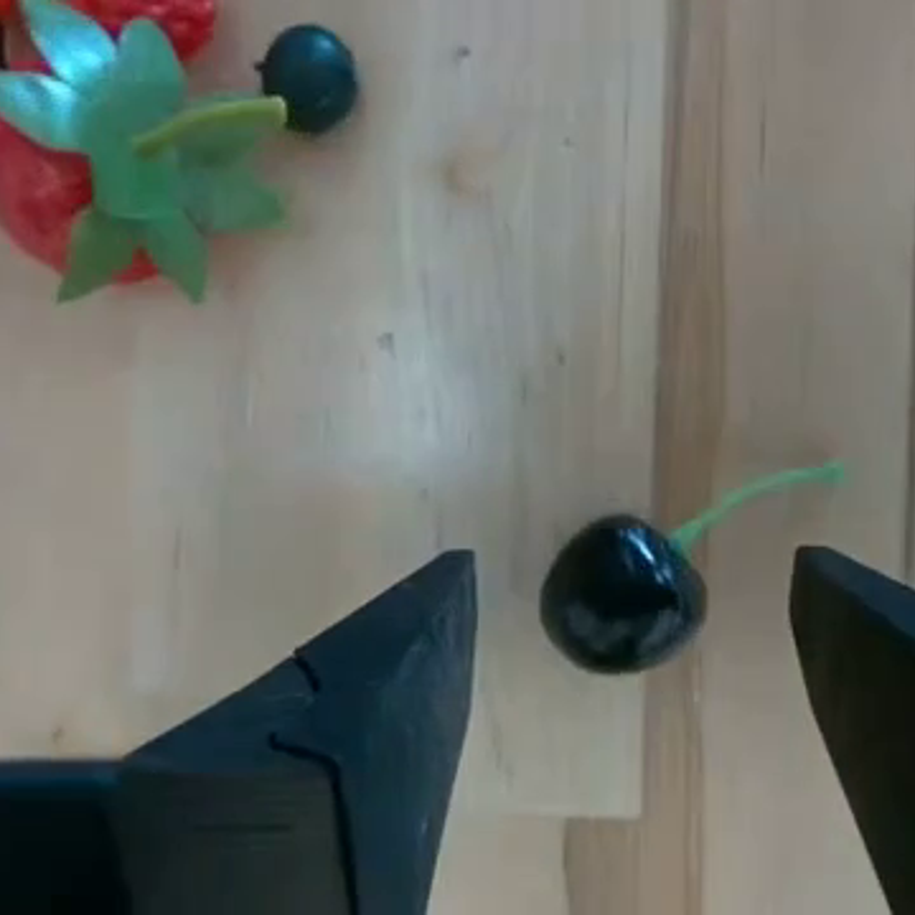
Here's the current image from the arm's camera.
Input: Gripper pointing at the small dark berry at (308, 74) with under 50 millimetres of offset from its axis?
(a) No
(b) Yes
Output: (a) No
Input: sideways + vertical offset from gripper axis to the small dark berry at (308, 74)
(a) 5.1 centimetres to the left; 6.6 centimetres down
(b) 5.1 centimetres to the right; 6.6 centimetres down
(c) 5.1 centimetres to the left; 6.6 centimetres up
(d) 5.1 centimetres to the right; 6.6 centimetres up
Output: (c) 5.1 centimetres to the left; 6.6 centimetres up
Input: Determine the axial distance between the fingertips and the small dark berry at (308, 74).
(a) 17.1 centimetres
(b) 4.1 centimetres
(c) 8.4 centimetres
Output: (b) 4.1 centimetres
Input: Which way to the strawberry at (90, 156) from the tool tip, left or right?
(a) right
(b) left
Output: (b) left
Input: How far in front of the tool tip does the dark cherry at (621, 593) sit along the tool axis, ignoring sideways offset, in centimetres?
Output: 1.7 centimetres
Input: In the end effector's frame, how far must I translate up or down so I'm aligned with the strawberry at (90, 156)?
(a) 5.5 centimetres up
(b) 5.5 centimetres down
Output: (a) 5.5 centimetres up
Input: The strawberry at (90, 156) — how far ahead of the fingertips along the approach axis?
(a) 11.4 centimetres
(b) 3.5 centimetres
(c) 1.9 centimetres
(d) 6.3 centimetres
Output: (c) 1.9 centimetres
